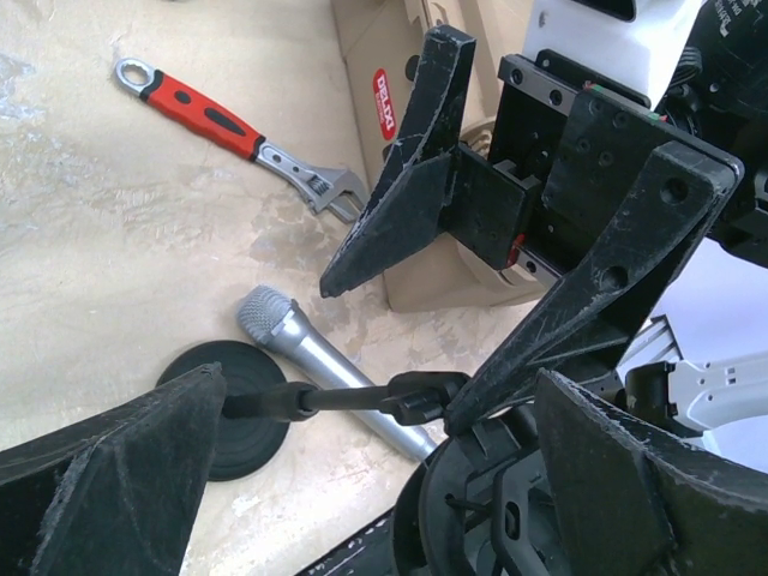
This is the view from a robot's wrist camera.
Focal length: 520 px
**With y pointing up, when moving the mouse from the red-handled wrench near [334, 191] to the small red label near [383, 101], is the vertical offset positive or negative?**
positive

**Suppose the picture is drawn on a screen starting at its bottom row. Which shows up first, the red-handled wrench near [334, 191] or the microphone near [274, 323]?**
the microphone

